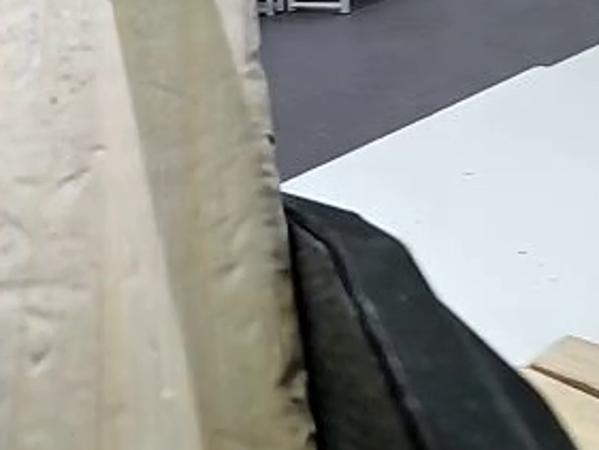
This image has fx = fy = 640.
The point at (47, 18) has a depth from the camera of 0.083 m.
From the viewpoint of this photo, the point at (54, 77) is 0.081 m away.
From where the picture was taken, the point at (33, 43) is about 0.082 m away.
